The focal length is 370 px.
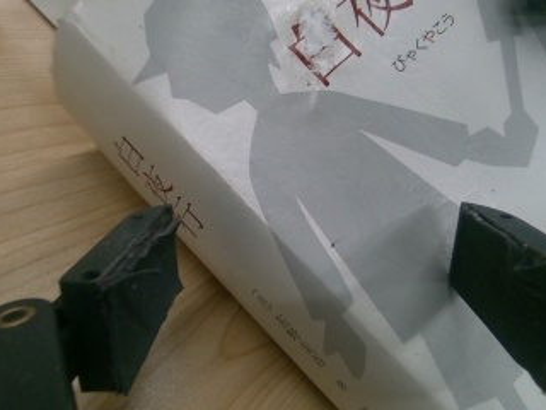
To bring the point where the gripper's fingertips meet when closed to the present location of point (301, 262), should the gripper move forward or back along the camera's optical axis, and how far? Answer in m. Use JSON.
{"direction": "back", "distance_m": 0.022}

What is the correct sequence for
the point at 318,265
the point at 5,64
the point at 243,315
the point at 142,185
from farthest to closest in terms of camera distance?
the point at 5,64, the point at 243,315, the point at 142,185, the point at 318,265

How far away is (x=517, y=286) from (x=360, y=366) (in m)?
0.042

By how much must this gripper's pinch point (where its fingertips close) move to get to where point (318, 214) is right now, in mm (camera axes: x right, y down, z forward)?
(1, -5, -19)

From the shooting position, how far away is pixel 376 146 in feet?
0.333

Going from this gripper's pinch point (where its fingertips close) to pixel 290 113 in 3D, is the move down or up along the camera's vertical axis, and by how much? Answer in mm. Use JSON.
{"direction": "up", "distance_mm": 32}

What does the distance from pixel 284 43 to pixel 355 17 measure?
0.078 ft

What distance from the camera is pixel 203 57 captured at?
100mm

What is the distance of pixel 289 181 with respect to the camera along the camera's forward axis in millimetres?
96

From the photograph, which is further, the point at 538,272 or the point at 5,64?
the point at 5,64

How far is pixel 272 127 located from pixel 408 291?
0.179 feet

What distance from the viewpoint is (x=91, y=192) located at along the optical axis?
144 mm

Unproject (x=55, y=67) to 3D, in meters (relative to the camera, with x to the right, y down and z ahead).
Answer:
(-0.067, -0.043, 0.114)

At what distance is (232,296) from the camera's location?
14.1 cm

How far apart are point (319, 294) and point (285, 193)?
27 millimetres

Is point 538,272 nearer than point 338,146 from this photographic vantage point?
Yes

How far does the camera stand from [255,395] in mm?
121

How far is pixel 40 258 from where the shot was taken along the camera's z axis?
0.119m

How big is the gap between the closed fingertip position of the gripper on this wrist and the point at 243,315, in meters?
0.046

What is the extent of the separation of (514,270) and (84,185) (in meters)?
0.143

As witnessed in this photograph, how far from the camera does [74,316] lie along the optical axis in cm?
6.2

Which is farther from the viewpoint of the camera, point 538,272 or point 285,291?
point 285,291

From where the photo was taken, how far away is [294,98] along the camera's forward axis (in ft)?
0.332

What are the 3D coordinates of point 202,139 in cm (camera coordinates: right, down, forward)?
(-1.8, -1.7, 9.3)

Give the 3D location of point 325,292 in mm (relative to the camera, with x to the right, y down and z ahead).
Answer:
(13, 22, 91)

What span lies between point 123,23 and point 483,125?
10.6cm

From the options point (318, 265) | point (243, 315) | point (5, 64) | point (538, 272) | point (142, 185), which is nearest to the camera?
point (538, 272)
